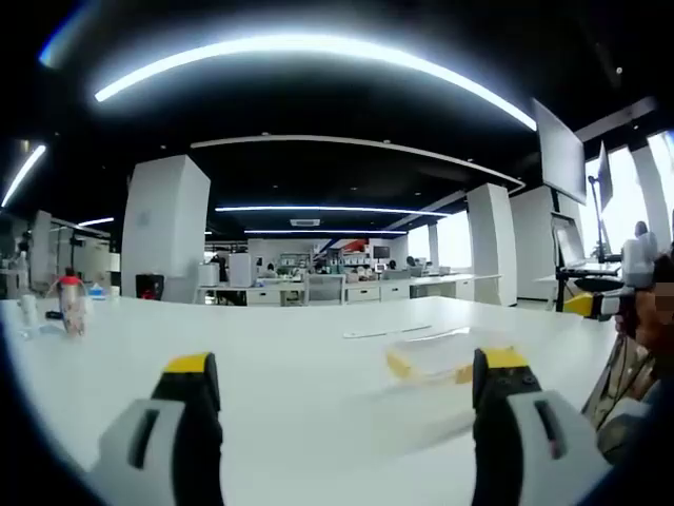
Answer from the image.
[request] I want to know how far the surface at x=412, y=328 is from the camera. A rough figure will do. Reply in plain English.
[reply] The surface at x=412, y=328 lies at roughly 0.7 m from the camera.
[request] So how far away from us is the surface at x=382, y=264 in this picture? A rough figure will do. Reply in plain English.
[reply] From the viewpoint of this photo, the surface at x=382, y=264 is 5.8 m away.
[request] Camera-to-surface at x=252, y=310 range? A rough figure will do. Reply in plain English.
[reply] In camera coordinates, the surface at x=252, y=310 has a depth of 1.0 m.
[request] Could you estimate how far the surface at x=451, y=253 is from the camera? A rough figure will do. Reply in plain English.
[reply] From the lens, the surface at x=451, y=253 is about 6.2 m away.
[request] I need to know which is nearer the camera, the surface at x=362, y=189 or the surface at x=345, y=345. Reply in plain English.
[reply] Of the surface at x=362, y=189 and the surface at x=345, y=345, the camera is closer to the surface at x=345, y=345.
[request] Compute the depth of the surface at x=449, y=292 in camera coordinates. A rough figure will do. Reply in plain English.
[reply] The estimated depth of the surface at x=449, y=292 from the camera is 3.0 m.
